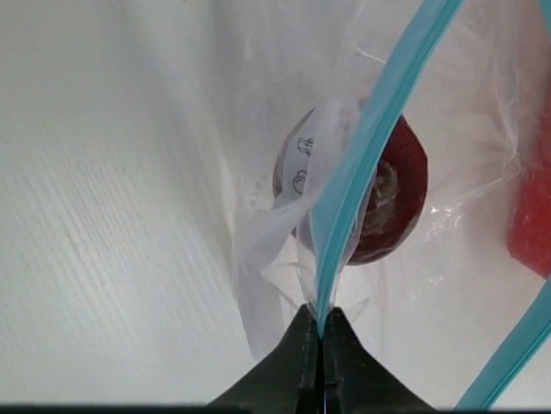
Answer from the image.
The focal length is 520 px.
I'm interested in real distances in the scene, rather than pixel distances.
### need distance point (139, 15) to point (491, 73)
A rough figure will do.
18 centimeters

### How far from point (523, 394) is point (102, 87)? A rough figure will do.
33 centimeters

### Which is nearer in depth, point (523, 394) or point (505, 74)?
point (505, 74)

